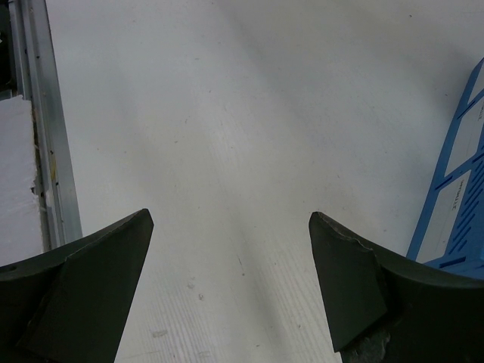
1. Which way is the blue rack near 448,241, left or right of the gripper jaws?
It's right for the blue rack near 448,241.
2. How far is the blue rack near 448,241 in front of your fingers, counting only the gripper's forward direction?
3.1 centimeters ahead.
